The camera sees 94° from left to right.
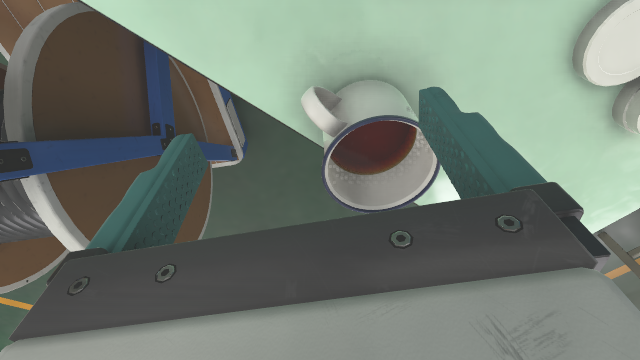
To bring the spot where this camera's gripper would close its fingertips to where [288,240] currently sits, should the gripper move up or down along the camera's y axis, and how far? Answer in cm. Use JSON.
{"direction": "down", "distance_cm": 3.9}

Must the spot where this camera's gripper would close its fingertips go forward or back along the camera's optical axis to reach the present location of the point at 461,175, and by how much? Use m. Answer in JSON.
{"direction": "back", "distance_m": 0.046}

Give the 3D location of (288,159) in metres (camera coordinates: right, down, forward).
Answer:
(-0.134, -0.087, 1.275)

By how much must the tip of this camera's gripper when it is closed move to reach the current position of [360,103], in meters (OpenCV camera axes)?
(0.037, -0.032, 0.075)

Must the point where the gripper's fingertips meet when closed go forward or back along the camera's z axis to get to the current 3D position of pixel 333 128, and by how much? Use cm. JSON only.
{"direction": "forward", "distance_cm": 5.9}

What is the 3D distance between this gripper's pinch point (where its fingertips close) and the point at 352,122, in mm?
69

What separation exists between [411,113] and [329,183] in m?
0.081

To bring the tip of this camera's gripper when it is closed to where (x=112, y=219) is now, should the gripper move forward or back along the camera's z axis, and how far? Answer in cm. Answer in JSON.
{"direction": "back", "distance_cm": 4.6}

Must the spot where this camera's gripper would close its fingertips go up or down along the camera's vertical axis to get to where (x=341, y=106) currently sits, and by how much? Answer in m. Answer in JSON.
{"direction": "up", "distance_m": 0.033}

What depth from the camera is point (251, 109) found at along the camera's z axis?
1.130 m

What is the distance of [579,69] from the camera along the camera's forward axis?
0.253 m

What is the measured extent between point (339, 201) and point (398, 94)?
10.1cm

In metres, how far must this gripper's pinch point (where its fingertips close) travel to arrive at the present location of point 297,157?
1.126

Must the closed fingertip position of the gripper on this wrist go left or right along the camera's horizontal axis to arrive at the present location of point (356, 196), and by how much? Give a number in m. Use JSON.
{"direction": "right", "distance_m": 0.038}

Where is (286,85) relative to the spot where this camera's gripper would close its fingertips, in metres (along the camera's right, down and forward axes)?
(-0.022, -0.057, 0.112)

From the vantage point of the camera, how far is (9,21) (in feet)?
2.604

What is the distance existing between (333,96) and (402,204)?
0.104 meters

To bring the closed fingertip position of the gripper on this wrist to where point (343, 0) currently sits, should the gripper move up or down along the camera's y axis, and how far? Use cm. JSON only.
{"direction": "up", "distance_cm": 10.8}

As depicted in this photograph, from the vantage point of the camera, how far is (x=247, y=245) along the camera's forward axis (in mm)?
67

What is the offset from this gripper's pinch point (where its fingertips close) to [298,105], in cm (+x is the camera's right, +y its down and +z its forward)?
(-1.3, -4.3, 12.3)
